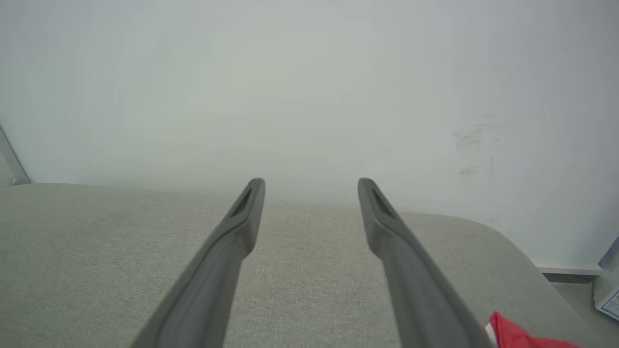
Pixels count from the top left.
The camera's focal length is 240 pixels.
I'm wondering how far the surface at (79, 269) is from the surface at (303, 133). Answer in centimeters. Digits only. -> 47.5
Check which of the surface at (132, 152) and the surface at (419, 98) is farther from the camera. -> surface at (132, 152)
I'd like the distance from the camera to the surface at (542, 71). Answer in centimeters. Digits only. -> 47.8
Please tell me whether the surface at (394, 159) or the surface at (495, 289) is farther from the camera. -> surface at (394, 159)
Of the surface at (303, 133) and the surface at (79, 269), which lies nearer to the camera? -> surface at (79, 269)
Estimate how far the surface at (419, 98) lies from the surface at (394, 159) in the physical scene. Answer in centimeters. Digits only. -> 15.5
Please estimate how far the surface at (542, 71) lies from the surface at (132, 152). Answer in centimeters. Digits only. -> 105.0
